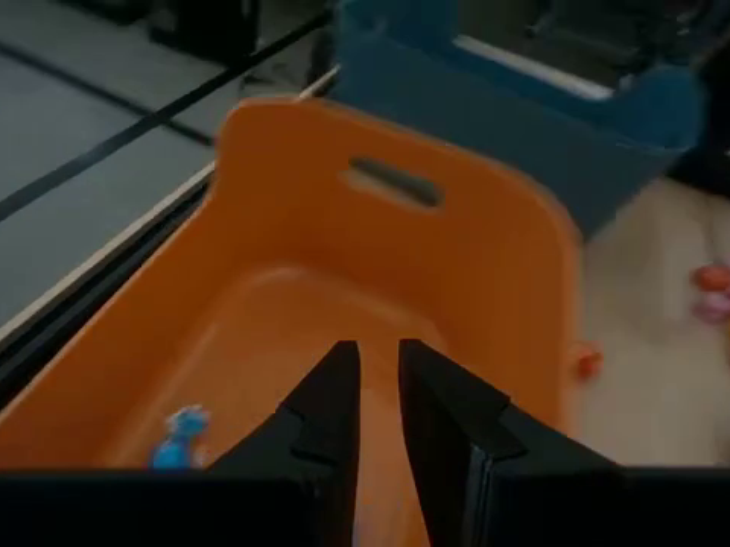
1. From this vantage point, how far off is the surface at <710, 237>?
Relative to the camera, the surface at <710, 237> sits at a depth of 48.7 cm.
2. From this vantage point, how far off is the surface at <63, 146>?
Relative to the camera, the surface at <63, 146> sits at a depth of 159.0 cm.
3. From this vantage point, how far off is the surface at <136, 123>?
Relative to the camera, the surface at <136, 123> sits at a depth of 176.2 cm.
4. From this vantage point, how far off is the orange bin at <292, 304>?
Relative to the camera, the orange bin at <292, 304> sits at a depth of 32.2 cm.
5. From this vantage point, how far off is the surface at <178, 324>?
Relative to the camera, the surface at <178, 324> sits at a depth of 26.8 cm.
